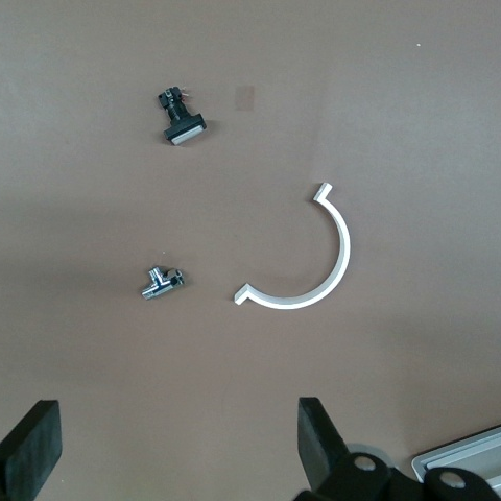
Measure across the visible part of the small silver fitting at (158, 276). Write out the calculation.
Actual span ≈ 3.6 cm
Endpoints: (154, 267), (165, 292)
Apparent span = √((165 - 154)² + (292 - 267)²) = 27 px
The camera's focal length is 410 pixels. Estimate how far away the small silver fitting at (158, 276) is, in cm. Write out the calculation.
Depth = focal length · actual span / apparent span = 410 · 3.6 / 27 = 54.7 cm
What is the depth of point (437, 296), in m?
0.54
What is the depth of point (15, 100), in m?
0.51
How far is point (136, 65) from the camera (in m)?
0.50
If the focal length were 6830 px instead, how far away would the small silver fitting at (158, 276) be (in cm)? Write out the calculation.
Depth = focal length · actual span / apparent span = 6830 · 3.6 / 27 = 910.7 cm
